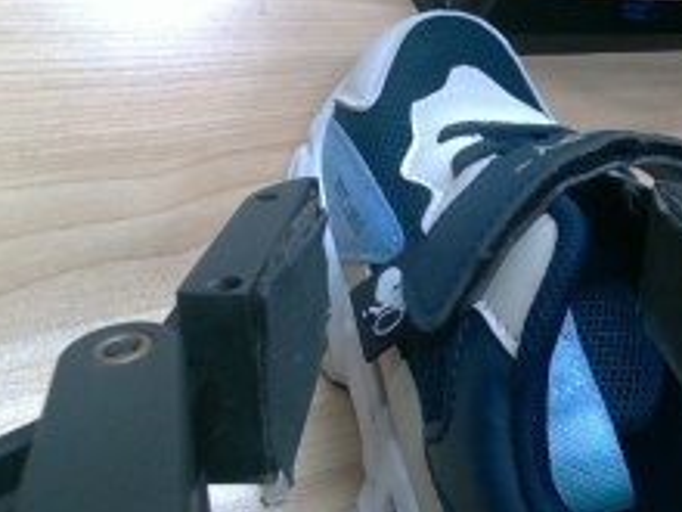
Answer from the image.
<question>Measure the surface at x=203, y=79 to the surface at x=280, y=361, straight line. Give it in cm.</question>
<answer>17.0</answer>
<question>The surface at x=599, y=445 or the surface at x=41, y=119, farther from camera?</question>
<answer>surface at x=41, y=119</answer>
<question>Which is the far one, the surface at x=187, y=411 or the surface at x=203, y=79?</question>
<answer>surface at x=203, y=79</answer>
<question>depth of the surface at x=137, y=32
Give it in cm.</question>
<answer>23.9</answer>
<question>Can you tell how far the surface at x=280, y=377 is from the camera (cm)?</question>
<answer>8.8</answer>
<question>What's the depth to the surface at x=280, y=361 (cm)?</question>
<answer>8.7</answer>
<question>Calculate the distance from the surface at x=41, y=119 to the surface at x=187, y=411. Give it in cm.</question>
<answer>16.9</answer>
